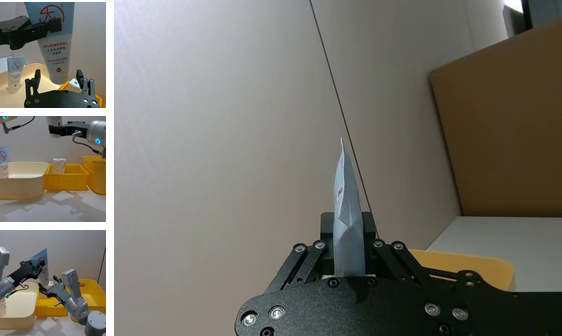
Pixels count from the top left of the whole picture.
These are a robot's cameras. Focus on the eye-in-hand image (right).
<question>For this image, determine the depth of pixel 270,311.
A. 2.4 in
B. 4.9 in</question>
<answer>B</answer>
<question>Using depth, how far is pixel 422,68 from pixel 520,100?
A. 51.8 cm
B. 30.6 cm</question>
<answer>B</answer>
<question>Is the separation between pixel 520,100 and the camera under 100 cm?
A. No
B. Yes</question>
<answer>B</answer>
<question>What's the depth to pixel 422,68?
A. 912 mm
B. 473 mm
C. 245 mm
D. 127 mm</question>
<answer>A</answer>
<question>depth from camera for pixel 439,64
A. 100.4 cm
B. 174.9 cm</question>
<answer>A</answer>
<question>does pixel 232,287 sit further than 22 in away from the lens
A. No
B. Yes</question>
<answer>A</answer>
